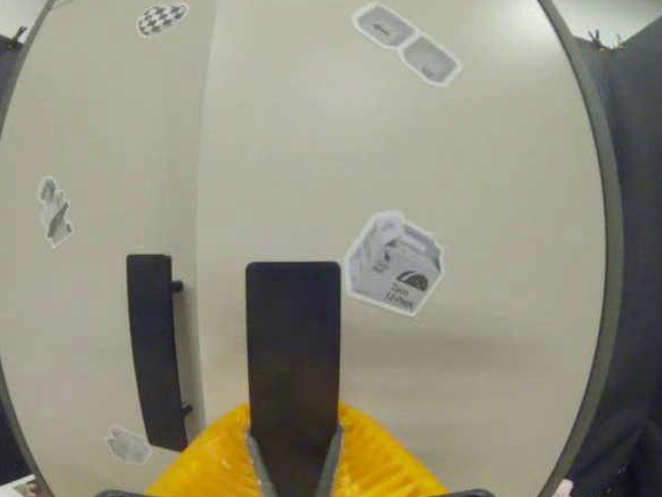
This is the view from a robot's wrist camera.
the surface at [470, 193]–the surface at [363, 33] distance (mm):
143
less depth (the surface at [333, 294] vs the surface at [259, 54]):
surface at [333, 294]
camera range to the surface at [515, 480] (mm):
200
the surface at [116, 266] → the surface at [259, 54] length (mm):
197
distance the surface at [515, 480] to the surface at [333, 294] (mm):
245
the surface at [470, 193] distance from viewpoint (mm):
206
the surface at [63, 197] depth value (mm):
227
depth reading for the surface at [363, 33] (mm):
212
